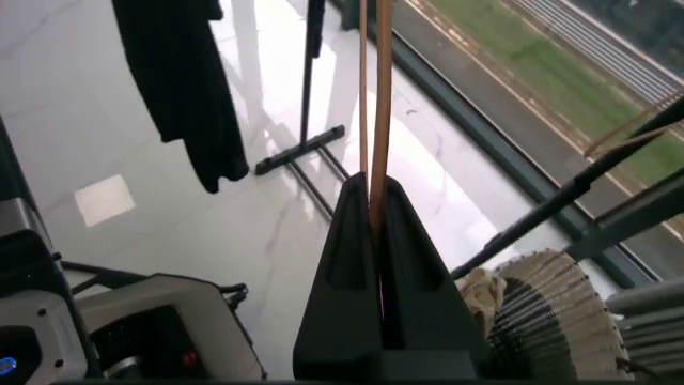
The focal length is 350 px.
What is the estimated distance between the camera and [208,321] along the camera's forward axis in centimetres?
79.7

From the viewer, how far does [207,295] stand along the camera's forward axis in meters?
0.834

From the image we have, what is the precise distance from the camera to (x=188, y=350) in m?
0.776

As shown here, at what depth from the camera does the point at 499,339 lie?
982 mm

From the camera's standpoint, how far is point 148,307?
81.2 centimetres

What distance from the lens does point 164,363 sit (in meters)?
0.784

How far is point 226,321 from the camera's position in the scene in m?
0.808
